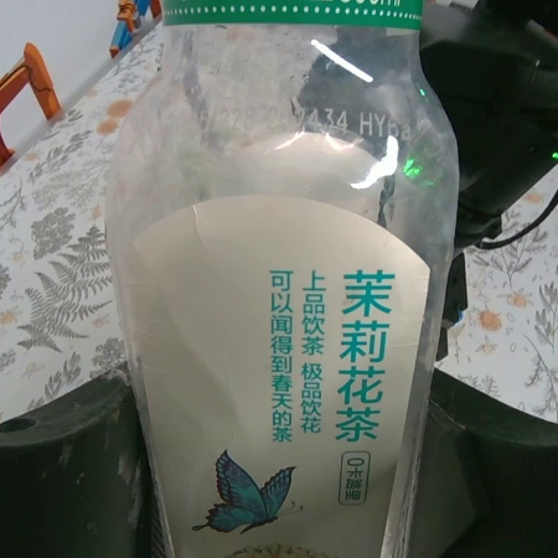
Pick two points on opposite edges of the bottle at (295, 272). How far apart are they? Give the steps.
Real size ≈ 6.2 cm
Endpoints: (113, 272), (447, 272)
Apparent size = 447 − 113 = 334 px
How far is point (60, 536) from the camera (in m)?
0.07
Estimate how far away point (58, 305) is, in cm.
50.0
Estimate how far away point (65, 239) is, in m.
0.55
